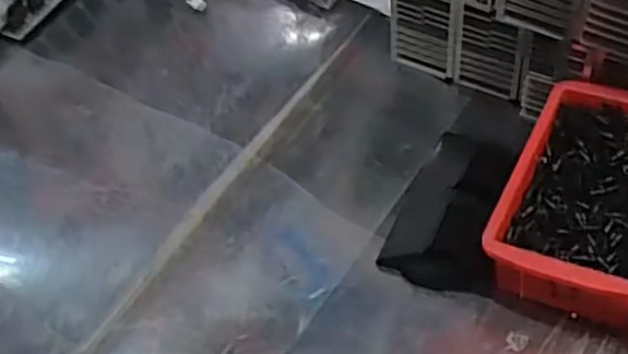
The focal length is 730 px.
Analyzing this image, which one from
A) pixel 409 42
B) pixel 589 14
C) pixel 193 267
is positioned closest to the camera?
pixel 589 14

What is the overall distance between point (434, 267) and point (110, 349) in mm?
192

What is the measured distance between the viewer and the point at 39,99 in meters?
0.592

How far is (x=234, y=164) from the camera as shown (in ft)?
1.684

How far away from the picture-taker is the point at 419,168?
49.7 centimetres

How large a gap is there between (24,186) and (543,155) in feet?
1.082

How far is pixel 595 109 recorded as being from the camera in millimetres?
449

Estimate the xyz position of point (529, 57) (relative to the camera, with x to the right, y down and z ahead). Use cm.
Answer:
(14.6, -8.2, 48.5)

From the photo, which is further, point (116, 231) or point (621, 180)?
point (116, 231)

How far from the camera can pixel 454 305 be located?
1.433ft

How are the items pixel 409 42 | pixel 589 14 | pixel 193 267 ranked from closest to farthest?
1. pixel 589 14
2. pixel 193 267
3. pixel 409 42

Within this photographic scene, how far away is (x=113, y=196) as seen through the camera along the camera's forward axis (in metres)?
0.504

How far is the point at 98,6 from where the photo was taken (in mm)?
656

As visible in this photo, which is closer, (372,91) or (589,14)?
(589,14)

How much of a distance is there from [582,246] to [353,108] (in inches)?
7.98

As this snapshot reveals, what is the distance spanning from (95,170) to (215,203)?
84mm

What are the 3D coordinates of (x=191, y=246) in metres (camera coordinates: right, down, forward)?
(-0.074, 0.044, 0.482)

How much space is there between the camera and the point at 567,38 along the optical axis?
436 millimetres

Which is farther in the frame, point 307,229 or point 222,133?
point 222,133

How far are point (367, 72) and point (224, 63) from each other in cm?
10.6

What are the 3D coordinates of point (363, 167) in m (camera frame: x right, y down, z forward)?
(0.034, -0.006, 0.498)

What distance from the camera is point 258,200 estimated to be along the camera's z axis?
49.2 centimetres

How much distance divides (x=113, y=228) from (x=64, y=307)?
5.5 cm
